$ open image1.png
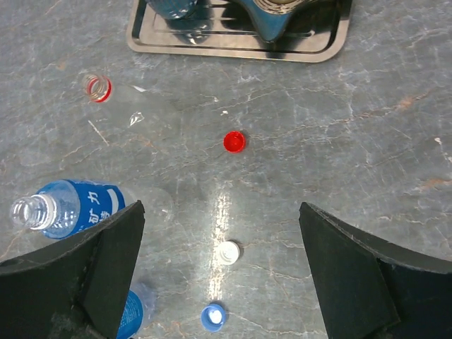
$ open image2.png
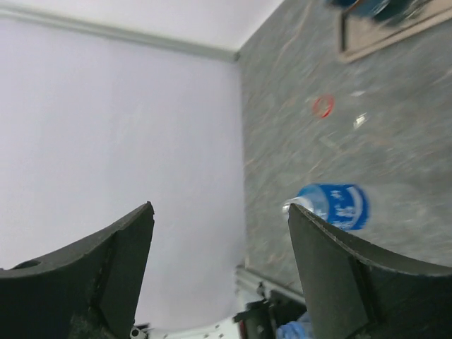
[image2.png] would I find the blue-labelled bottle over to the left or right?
right

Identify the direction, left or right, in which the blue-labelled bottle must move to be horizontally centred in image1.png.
right

